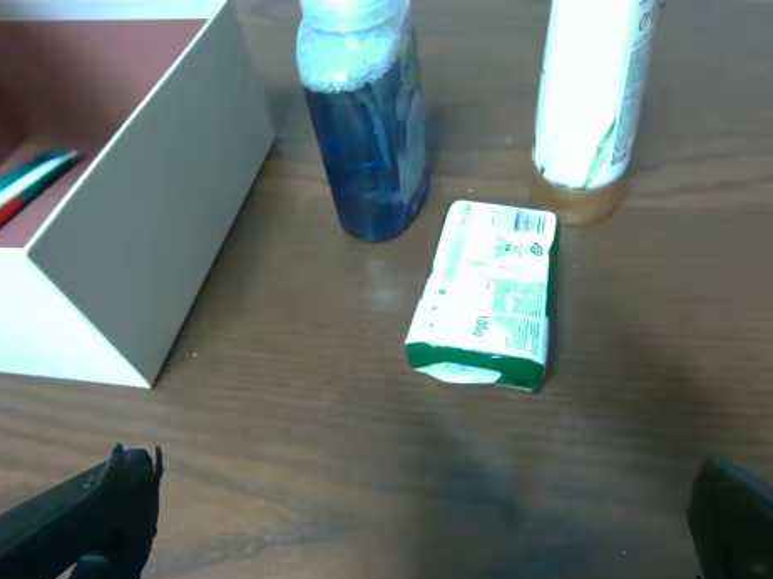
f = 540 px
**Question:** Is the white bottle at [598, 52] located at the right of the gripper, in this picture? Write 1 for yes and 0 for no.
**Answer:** 1

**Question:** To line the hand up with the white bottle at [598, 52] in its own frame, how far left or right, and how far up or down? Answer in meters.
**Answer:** Right 0.071 m, up 0.071 m

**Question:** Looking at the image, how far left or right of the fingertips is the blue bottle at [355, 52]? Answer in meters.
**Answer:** Left 0.027 m

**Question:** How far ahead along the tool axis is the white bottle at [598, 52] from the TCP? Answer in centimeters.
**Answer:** 16.9 cm

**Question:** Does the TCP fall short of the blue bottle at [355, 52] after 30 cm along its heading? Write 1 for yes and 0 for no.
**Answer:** 0

